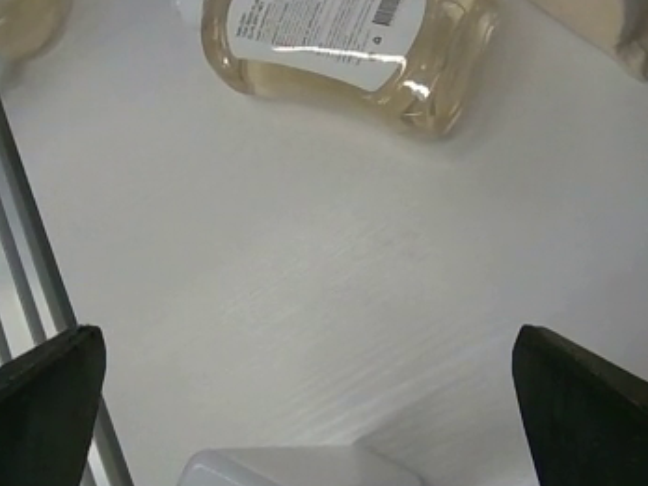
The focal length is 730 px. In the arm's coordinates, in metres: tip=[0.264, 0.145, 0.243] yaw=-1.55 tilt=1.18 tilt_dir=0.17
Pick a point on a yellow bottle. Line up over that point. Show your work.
Yellow bottle: pixel (297, 23)
Where the gripper would land: (476, 410)
Gap right in the image: about -0.075 m
Gap up in the image: about 0.205 m
Image right, in the arm's axes = (cos(yaw), sin(yaw)) = (cos(-1.55), sin(-1.55)) = (0.021, -1.000)
Image up, in the arm's axes = (-sin(yaw), cos(yaw)) = (1.000, 0.021)
Move = gap right * image right + gap up * image up = -0.075 * (0.021, -1.000) + 0.205 * (1.000, 0.021) = (0.203, 0.079) m
Target = tip + move = (0.264, 0.145) + (0.203, 0.079) = (0.467, 0.224) m
Distance to move = sqrt(0.203^2 + 0.079^2) = 0.218 m
Already lined up (within 0.02 m)? 0.218 >= 0.02, so no
